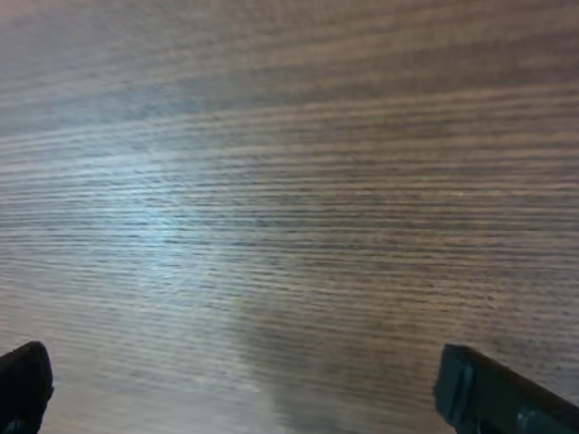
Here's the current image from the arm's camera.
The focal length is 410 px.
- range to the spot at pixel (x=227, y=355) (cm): 13.4
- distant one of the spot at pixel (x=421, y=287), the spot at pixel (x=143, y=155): spot at pixel (x=143, y=155)
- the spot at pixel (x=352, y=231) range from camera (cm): 12.5
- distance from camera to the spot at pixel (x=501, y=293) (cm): 11.3
